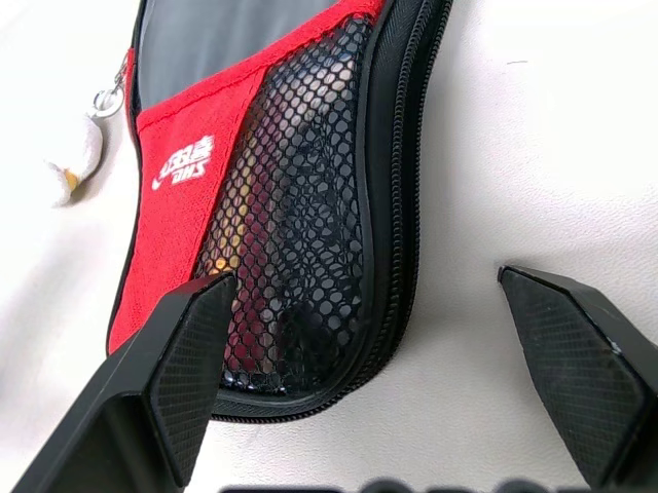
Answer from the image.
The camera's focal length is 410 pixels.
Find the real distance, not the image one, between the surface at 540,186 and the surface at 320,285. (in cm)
Roughly 6.3 centimetres in a straight line.
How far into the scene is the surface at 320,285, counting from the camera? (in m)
The depth is 0.108 metres.
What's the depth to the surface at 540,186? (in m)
0.105 metres, roughly.
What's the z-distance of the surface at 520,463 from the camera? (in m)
I'd say 0.092 metres.
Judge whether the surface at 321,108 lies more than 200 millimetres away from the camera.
No
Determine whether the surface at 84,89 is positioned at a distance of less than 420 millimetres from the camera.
Yes
